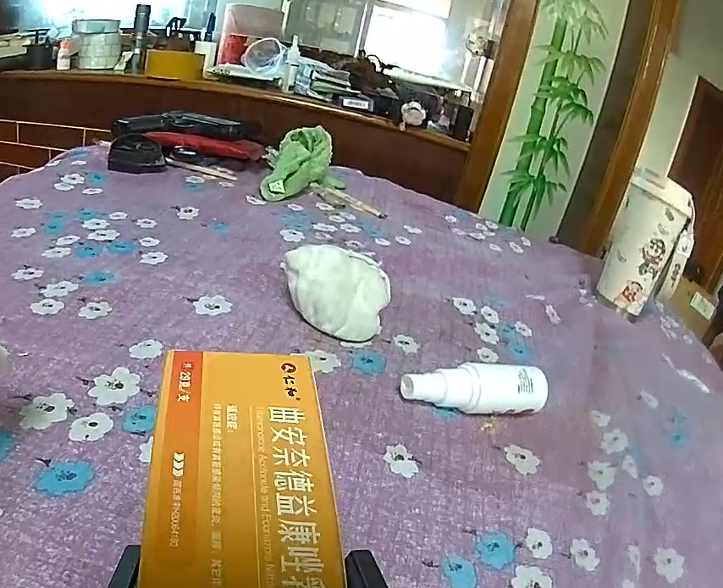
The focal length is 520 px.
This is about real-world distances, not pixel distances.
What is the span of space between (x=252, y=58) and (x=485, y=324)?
27.73 inches

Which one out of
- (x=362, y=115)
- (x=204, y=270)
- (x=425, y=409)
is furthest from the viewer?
(x=362, y=115)

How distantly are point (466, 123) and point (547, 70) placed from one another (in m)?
0.253

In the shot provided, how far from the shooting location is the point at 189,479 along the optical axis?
0.109 metres

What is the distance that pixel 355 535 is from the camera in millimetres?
194

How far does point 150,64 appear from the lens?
2.737 feet

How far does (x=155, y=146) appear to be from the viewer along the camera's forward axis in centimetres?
57.1

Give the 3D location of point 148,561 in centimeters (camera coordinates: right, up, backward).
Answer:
(-4.2, -5.3, -8.7)

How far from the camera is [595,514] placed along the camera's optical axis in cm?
25.4

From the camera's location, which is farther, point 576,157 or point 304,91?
point 576,157

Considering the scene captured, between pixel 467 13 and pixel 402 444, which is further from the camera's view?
pixel 467 13

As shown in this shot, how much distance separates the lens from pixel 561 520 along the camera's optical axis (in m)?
0.241

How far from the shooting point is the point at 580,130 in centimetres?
98.1

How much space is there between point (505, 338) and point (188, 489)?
0.352 meters

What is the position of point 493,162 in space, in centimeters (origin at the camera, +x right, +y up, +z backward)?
(24.3, 24.5, -90.7)

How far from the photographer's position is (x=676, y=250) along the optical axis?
57.5cm

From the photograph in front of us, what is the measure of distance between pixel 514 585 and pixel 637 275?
1.672 feet

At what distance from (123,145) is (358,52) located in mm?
589

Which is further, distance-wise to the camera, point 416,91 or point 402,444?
point 416,91

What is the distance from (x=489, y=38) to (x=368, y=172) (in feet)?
1.255

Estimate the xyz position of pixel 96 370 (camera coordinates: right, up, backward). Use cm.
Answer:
(-13.2, -3.5, -23.4)

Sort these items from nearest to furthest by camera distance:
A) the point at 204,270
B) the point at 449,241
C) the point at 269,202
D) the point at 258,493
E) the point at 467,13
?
the point at 258,493
the point at 204,270
the point at 269,202
the point at 449,241
the point at 467,13

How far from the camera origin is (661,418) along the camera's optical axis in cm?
38.5
